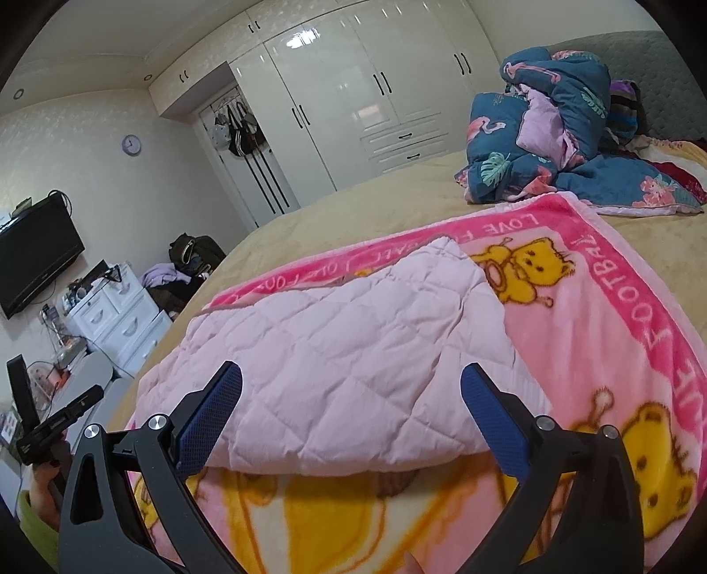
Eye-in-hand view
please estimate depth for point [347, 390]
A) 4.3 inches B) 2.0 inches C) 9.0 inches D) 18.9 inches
C) 9.0 inches
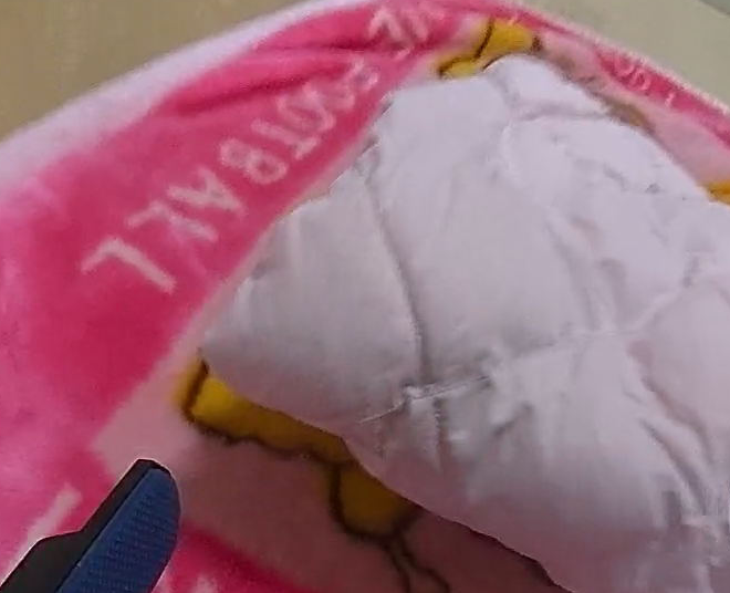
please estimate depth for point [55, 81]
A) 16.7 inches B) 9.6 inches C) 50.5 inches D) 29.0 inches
A) 16.7 inches
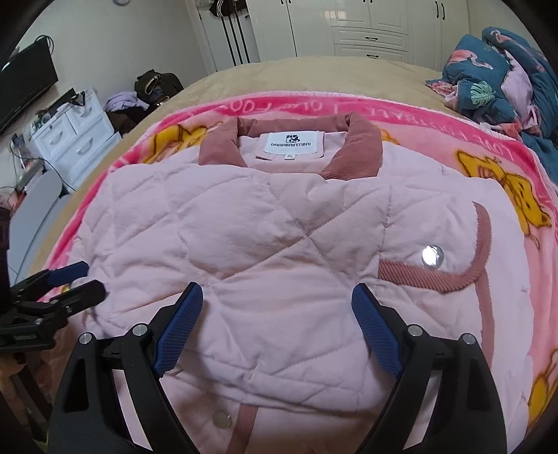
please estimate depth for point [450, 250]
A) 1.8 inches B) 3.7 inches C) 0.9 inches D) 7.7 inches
B) 3.7 inches
